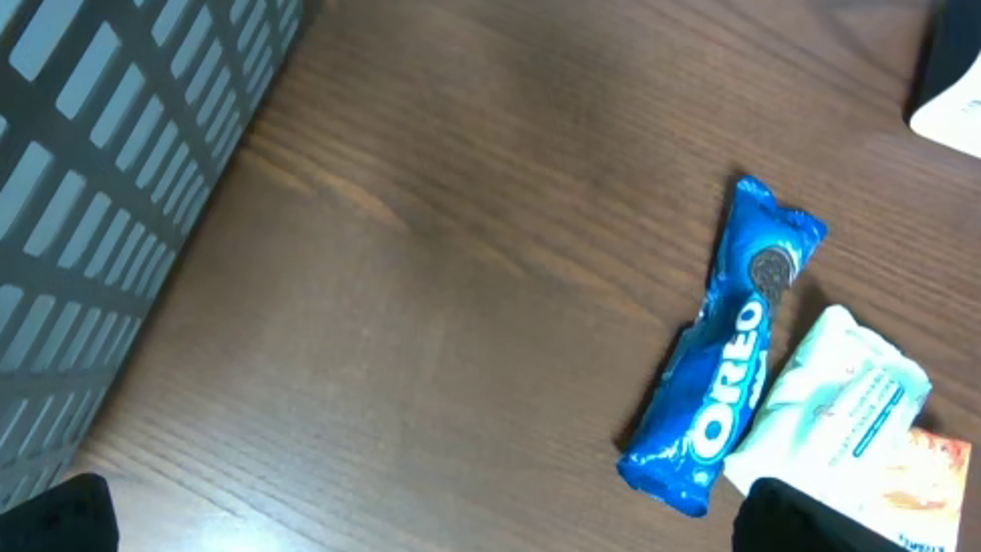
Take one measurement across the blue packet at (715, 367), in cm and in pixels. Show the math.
Physical span ≈ 18.1 cm
Edge pixels: (660, 498), (784, 207)
Apparent span = √((784 − 660)² + (498 − 207)²) = 316 px
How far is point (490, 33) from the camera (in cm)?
40.9
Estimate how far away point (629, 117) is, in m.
0.407
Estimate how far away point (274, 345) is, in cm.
36.9
